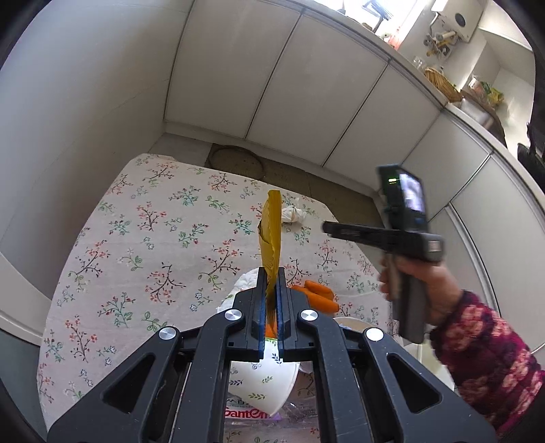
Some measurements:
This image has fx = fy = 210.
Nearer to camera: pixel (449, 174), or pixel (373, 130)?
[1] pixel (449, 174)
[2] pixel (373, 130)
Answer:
1
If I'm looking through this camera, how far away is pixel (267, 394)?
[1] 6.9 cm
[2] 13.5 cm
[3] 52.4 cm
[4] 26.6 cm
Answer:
2
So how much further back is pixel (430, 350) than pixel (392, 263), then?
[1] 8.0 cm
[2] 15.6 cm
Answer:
2
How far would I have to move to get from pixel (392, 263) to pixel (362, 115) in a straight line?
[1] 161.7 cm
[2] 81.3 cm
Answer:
2
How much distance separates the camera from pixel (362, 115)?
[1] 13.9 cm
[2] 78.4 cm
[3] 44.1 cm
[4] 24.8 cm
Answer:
2
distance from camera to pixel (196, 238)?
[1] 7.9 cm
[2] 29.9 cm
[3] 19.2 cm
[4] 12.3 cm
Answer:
2
